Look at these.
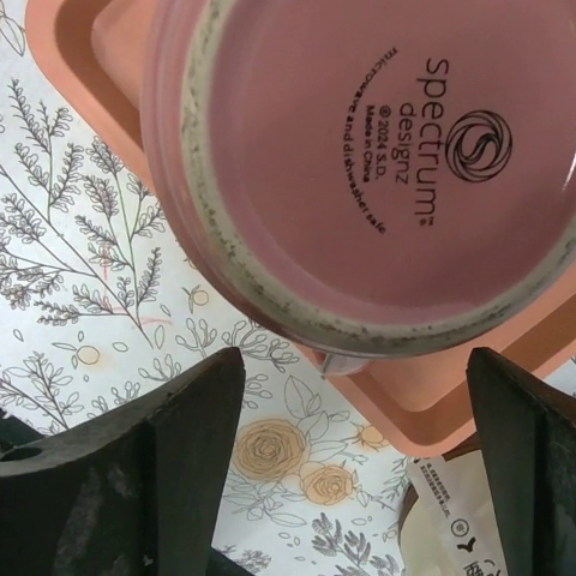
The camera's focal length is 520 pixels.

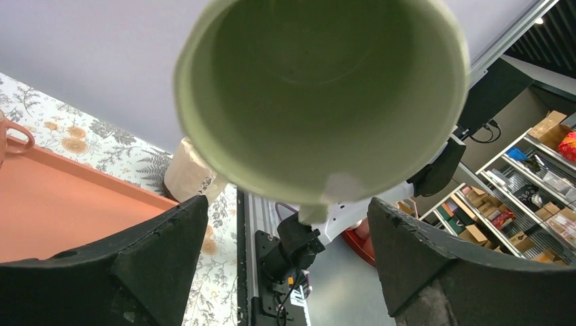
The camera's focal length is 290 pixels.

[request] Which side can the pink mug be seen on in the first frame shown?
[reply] Right.
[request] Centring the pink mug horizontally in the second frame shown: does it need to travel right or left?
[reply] Right.
